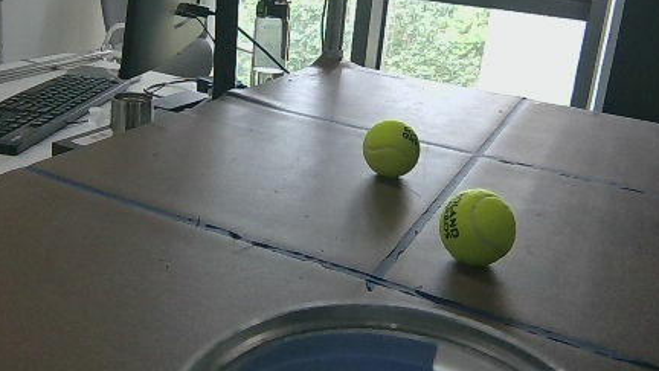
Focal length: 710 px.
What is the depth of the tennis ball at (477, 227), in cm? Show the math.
Actual size ~ 6.5 cm
Endpoints: (477, 190), (477, 264)
Size in pixels = 264 - 190 = 74 px
Depth = focal length * actual size / size in pixels = 710 * 6.5 / 74 = 62.4 cm
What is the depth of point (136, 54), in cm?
102.6
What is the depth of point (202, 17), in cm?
131.6
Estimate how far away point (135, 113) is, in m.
0.964
